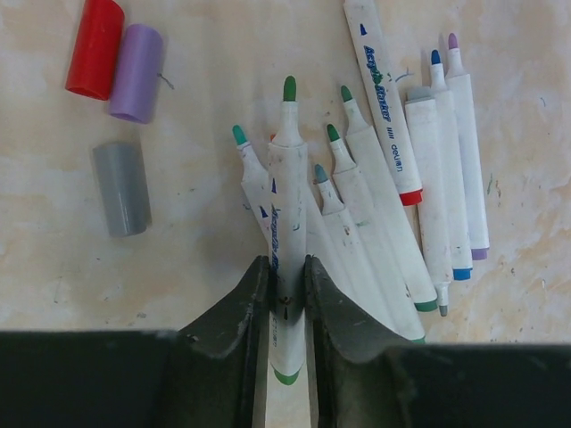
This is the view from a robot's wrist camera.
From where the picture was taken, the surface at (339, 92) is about 16.7 centimetres away.
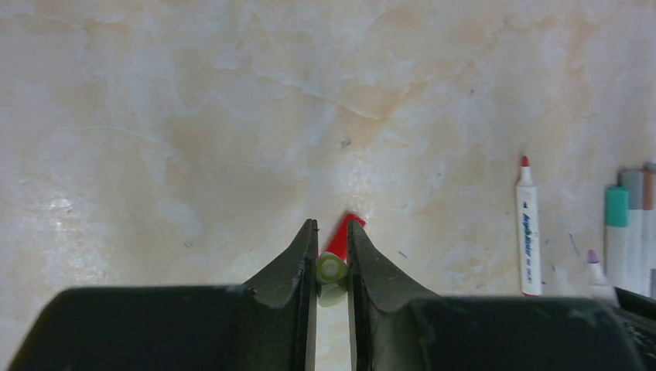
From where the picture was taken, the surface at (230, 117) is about 16.9 centimetres away.
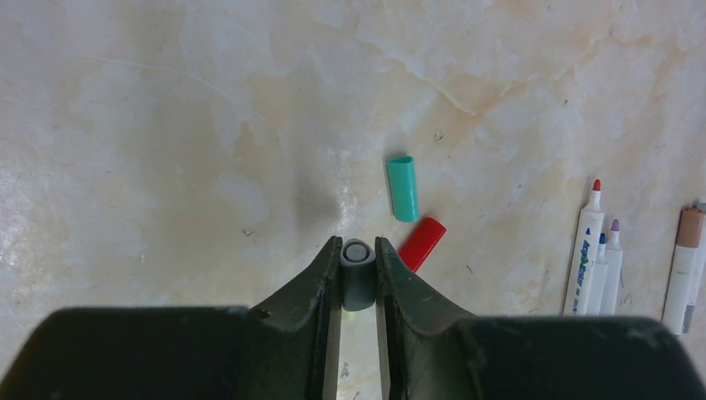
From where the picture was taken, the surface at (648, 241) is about 27.5 centimetres away.
